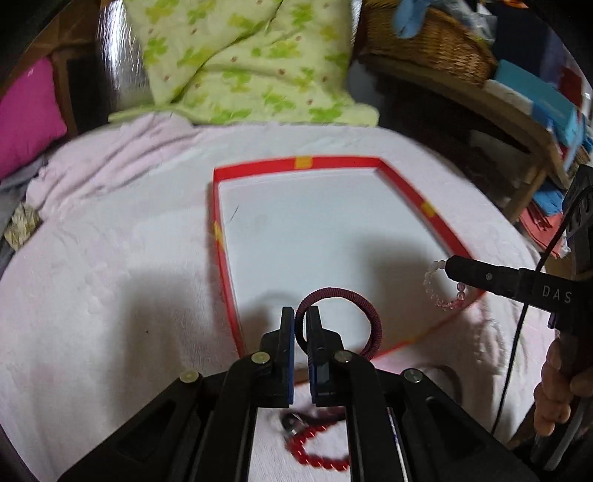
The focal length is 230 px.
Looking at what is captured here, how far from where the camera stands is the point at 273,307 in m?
0.182

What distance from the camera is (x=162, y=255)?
215mm

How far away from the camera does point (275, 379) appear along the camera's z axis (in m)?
0.069

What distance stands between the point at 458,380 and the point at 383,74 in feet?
3.683

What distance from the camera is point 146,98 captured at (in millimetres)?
540

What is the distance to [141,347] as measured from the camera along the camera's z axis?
152 mm

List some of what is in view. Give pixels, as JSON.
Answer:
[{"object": "clear-and-pink bead bracelet", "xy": [440, 292]}, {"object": "dark maroon bangle", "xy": [370, 315]}]

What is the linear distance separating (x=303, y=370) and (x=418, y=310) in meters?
0.123

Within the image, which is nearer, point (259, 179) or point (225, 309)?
point (225, 309)

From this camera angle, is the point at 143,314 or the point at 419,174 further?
the point at 419,174

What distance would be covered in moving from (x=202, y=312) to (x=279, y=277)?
77 mm

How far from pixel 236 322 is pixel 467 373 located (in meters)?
0.222

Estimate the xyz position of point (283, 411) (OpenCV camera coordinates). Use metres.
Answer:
(-0.009, 0.114, 0.136)

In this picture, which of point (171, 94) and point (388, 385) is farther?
point (171, 94)

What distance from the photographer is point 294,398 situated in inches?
5.62

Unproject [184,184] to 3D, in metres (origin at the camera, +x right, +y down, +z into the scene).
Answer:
(-0.169, -0.105, 0.303)

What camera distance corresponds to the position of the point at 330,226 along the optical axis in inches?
9.79

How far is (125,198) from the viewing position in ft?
0.936
